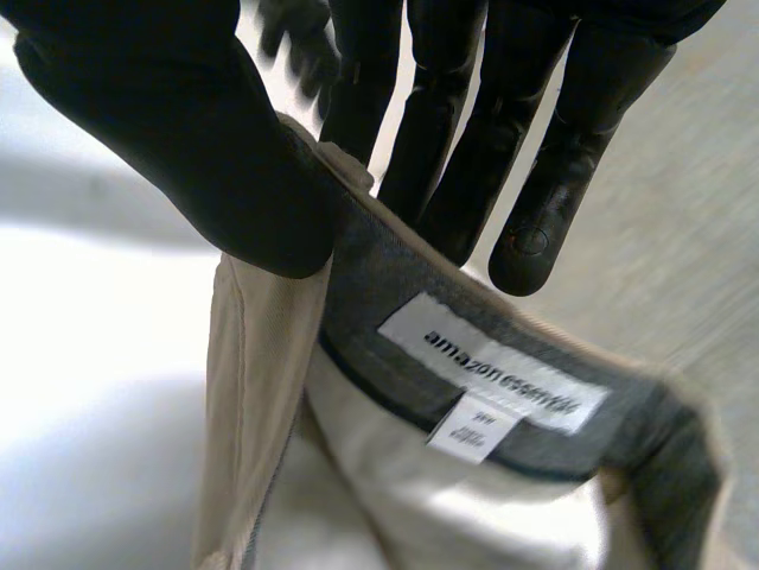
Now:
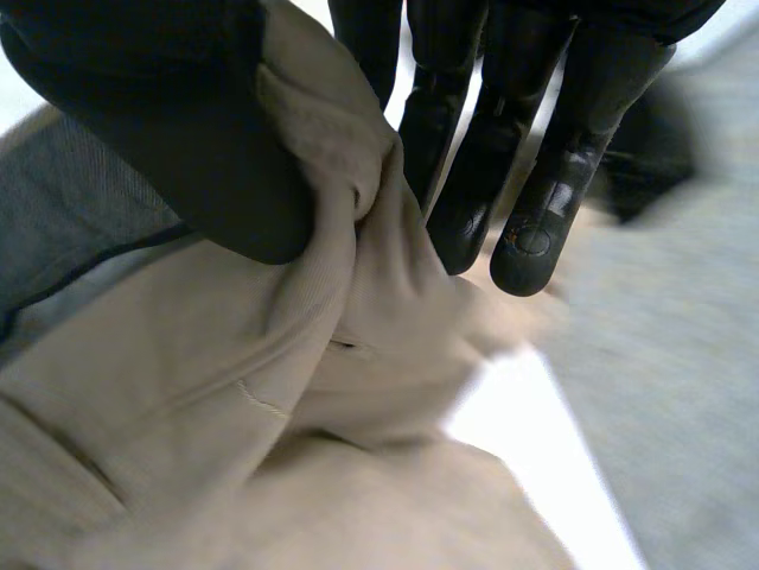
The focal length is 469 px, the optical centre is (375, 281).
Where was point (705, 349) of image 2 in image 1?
[634, 214]
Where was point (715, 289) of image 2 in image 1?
[626, 152]
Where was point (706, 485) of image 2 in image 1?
[673, 341]
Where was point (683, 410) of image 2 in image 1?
[633, 279]
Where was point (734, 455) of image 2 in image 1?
[690, 305]
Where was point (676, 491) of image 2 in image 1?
[649, 357]
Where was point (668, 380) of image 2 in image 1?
[610, 256]
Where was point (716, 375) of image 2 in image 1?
[652, 236]
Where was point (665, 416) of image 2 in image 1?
[619, 291]
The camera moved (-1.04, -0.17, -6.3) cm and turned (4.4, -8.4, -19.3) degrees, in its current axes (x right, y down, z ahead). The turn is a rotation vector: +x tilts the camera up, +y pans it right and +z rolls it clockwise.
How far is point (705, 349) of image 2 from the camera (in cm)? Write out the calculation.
Match in image 1: (634, 214)
Lens distortion: small
Corrected for the turn = (634, 214) rotated by (-4.4, 8.4, 19.3) degrees = (733, 355)
Disparity in x = 733 − 705 = 28 px
Pixels from centre = 733 − 375 = 358 px
Depth = (focal length × move right − pixels from centre × move ahead) ÷ disparity = (469 × (-1.04) − 358 × (-6.3)) ÷ 28 = (-487.76 − (-2255.4)) ÷ 28 = 1767.64 ÷ 28 = 63.1 cm
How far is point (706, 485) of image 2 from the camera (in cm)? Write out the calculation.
Match in image 1: (673, 341)
Lens distortion: small
Corrected for the turn = (673, 341) rotated by (-4.4, 8.4, 19.3) degrees = (737, 507)
Disparity in x = 737 − 706 = 31 px
Pixels from centre = 737 − 375 = 362 px
Depth = (focal length × move right − pixels from centre × move ahead) ÷ disparity = (469 × (-1.04) − 362 × (-6.3)) ÷ 31 = (-487.76 − (-2280.6)) ÷ 31 = 1792.84 ÷ 31 = 57.8 cm
